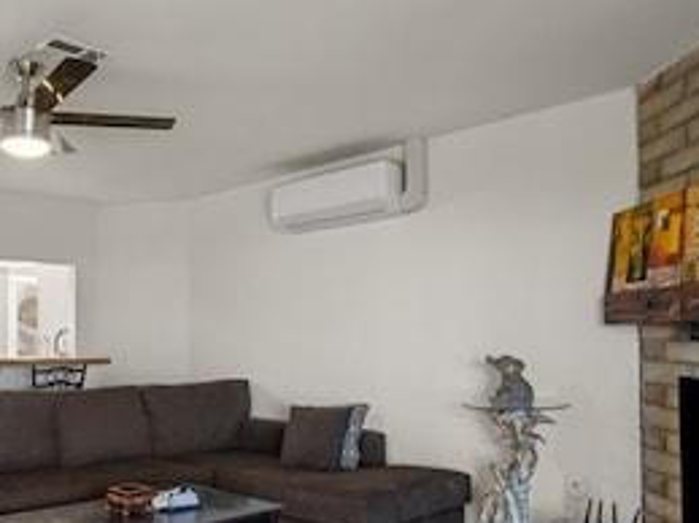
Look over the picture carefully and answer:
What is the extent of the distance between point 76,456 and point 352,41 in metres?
3.03

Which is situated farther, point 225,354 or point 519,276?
point 225,354

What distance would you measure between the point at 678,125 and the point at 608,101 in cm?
52

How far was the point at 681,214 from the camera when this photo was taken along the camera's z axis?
345cm

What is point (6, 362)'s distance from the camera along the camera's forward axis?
203 inches

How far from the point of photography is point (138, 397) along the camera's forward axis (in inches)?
198

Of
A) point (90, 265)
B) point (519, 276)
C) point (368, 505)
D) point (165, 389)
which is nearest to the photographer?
point (368, 505)

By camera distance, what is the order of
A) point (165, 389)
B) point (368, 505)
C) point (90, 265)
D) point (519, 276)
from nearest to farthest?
point (368, 505), point (519, 276), point (165, 389), point (90, 265)

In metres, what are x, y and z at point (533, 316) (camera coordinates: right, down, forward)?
(0.97, 0.33, 4.27)

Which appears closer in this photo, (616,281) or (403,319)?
(616,281)

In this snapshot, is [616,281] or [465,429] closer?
[616,281]

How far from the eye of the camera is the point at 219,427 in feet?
17.4

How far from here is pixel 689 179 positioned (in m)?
3.55

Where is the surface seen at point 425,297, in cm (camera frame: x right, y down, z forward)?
(43, 25, 477)

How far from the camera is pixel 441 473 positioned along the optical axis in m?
4.32

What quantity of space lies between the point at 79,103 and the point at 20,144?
845 mm

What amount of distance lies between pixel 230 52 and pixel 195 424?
2.89 metres

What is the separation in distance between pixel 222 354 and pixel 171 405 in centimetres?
92

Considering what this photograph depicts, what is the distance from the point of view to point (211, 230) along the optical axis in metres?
6.14

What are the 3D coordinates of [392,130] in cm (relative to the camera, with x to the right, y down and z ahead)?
(22, -75, 462)

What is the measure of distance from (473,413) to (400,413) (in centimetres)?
53

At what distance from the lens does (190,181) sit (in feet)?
18.5

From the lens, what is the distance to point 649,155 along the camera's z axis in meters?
3.86
